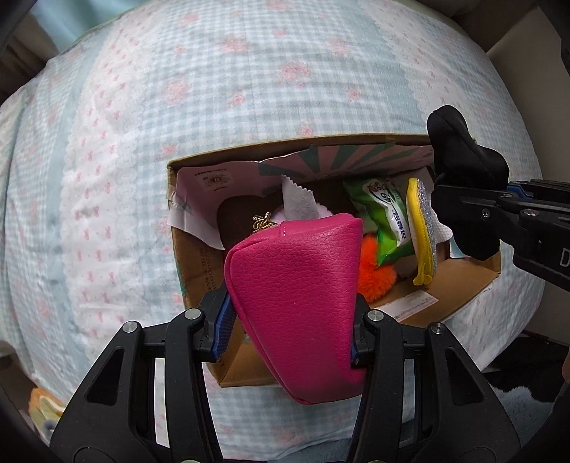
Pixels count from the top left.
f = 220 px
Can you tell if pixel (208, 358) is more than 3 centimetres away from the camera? Yes
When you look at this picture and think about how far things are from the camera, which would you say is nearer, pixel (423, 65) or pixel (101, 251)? pixel (101, 251)
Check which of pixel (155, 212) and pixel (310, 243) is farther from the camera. pixel (155, 212)
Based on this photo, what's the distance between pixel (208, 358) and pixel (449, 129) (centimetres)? 14.7
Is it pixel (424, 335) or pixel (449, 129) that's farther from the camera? pixel (449, 129)
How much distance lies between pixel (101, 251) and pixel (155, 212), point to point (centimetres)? 10.7
